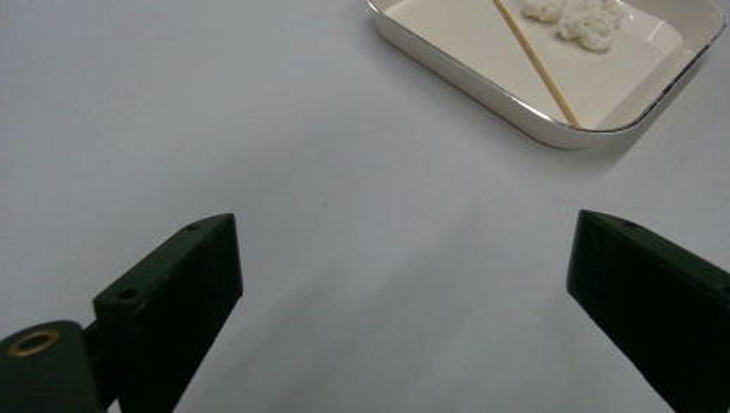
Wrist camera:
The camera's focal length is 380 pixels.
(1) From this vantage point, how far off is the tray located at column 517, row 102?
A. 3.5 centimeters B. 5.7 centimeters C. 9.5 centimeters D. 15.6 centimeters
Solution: D
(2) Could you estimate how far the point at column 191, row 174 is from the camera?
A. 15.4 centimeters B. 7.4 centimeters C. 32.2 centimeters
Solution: A
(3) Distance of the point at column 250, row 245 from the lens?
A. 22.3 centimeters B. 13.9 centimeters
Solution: B
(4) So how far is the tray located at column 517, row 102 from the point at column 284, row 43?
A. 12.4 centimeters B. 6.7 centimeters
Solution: A
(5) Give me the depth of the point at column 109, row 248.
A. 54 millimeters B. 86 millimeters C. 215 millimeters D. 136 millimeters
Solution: D
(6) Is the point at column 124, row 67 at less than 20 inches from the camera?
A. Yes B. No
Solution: A
